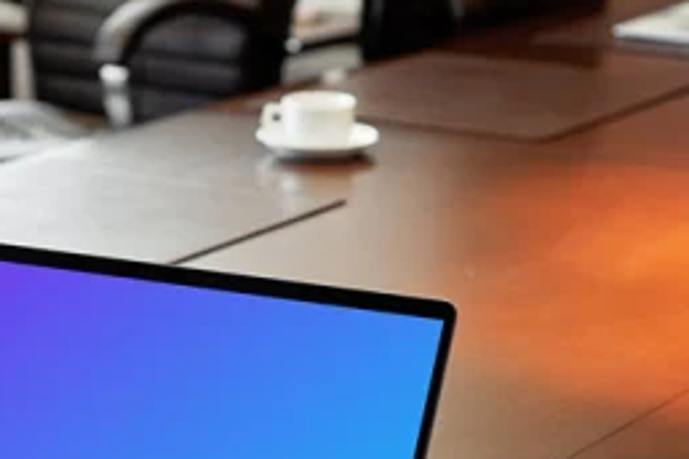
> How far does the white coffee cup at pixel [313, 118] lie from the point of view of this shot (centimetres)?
About 415 centimeters
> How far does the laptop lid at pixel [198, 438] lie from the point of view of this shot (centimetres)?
About 281 centimeters
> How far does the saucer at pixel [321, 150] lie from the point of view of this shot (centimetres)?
About 414 centimeters
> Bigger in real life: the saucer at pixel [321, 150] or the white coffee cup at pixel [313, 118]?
The saucer
